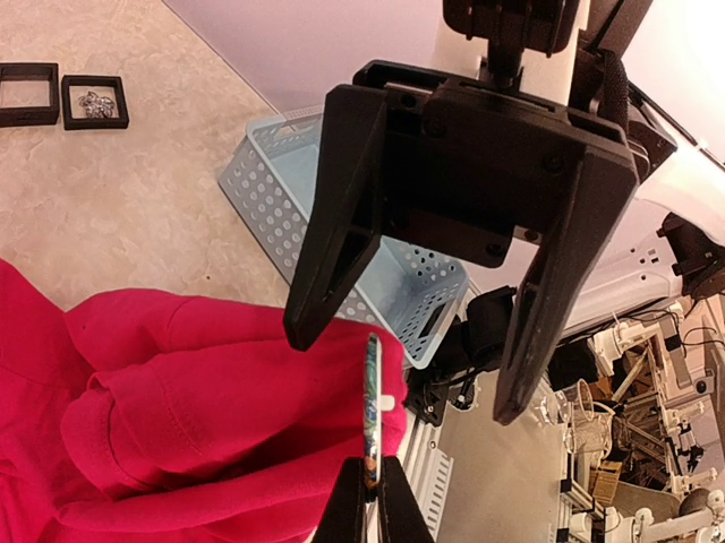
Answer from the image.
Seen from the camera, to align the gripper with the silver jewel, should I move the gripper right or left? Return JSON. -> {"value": "left"}
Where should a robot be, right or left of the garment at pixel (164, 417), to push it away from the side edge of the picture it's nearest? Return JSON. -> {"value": "left"}
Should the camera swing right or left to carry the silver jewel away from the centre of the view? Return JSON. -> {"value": "right"}
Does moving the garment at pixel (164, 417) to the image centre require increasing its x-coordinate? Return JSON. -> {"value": "yes"}
